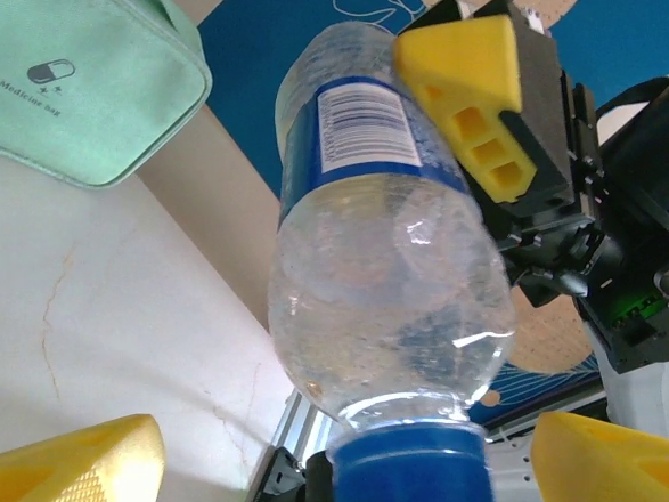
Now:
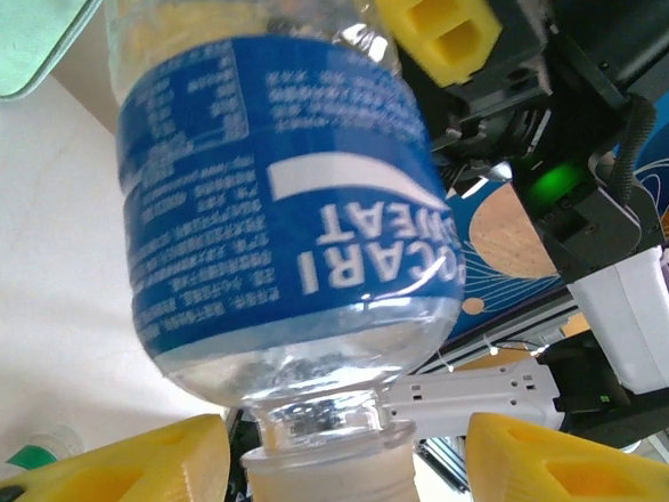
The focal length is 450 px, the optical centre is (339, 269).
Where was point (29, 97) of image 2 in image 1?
[115, 188]
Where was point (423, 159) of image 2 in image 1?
moved
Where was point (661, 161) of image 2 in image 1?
hidden
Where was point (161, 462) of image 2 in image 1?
on the gripper
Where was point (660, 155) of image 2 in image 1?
hidden
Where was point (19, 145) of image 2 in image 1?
[102, 225]
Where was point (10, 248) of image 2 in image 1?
[86, 310]
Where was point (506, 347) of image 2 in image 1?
[523, 442]
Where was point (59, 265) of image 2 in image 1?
[122, 328]
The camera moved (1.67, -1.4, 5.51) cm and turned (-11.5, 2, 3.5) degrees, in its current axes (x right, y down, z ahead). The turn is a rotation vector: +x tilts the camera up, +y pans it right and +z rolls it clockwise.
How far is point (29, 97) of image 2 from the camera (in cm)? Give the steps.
Same point in image 1: (115, 188)
Lens distortion: small
Corrected for the turn = (115, 188) rotated by (11.5, -2, -3.5) degrees = (74, 103)
Parallax in x = 74 − 29 = 45 px
Pixels from centre = 74 − 339 = -265 px
Depth = (focal length × move right − pixels from centre × move ahead) / parallax = (450 × 1.67 − (-265) × 5.51) / 45 = (751.5 − (-1460.15)) / 45 = 2211.65 / 45 = 49.1 cm
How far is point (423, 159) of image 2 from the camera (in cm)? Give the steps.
Same point in image 1: it moved, so can't triangulate
Depth ≈ 8.5 cm
